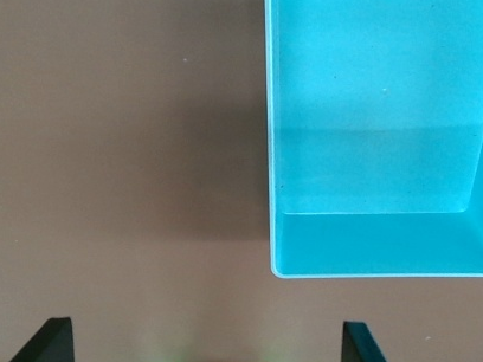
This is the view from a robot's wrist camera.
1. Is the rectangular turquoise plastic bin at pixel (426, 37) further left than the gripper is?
no
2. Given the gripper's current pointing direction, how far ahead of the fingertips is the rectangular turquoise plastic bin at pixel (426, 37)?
0.294 m
